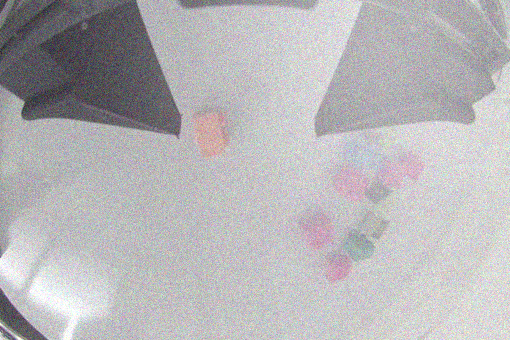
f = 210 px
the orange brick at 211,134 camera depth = 149 mm
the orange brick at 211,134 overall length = 33 mm
